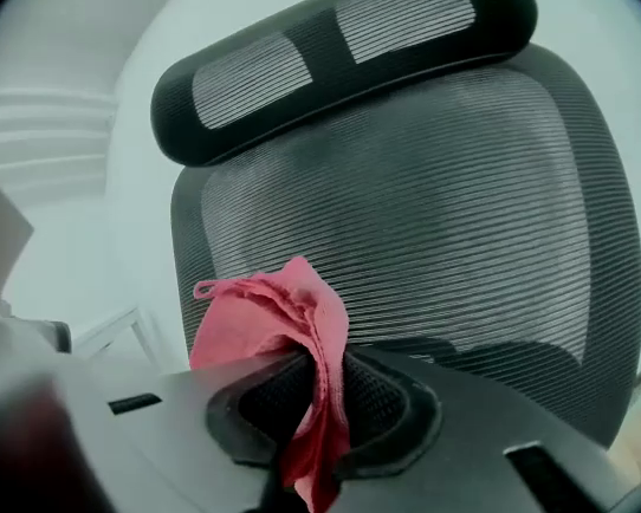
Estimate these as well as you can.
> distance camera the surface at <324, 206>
0.142 m
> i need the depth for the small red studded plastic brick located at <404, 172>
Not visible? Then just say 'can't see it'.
can't see it
